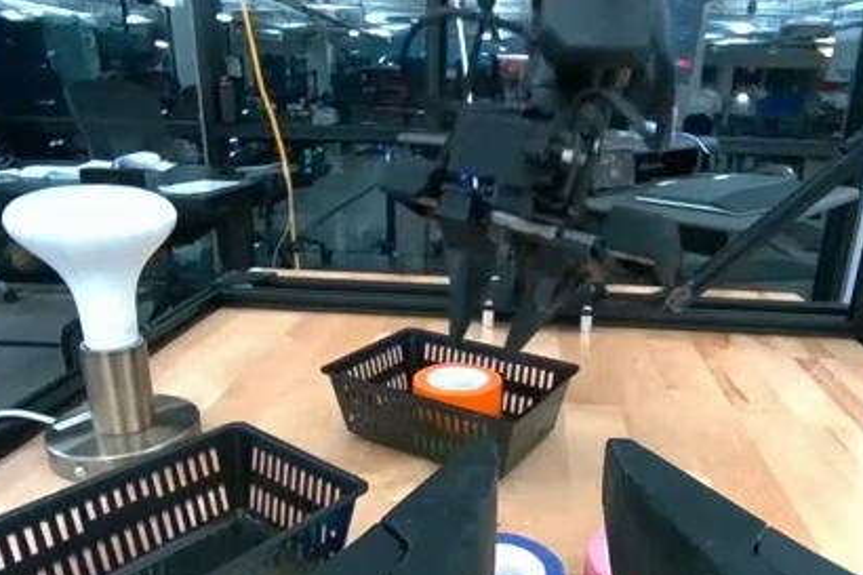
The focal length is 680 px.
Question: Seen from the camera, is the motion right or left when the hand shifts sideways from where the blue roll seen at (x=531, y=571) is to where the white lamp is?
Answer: Left

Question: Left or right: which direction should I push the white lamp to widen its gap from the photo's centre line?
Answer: Left

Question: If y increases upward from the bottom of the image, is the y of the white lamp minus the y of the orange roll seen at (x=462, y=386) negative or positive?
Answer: Positive

